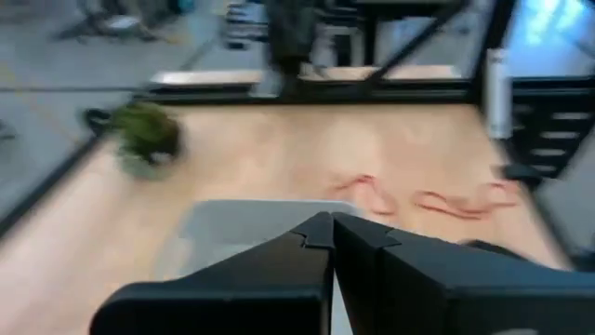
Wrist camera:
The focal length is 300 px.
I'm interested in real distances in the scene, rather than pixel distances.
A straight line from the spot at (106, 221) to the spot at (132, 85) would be 276.8 centimetres long.
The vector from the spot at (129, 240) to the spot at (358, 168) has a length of 34.3 centimetres.
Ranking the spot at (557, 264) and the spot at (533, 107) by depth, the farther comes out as the spot at (533, 107).
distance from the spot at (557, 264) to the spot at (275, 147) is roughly 40.9 centimetres
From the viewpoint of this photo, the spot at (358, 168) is 47.1 centimetres away.
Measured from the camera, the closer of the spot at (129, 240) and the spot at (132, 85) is the spot at (129, 240).
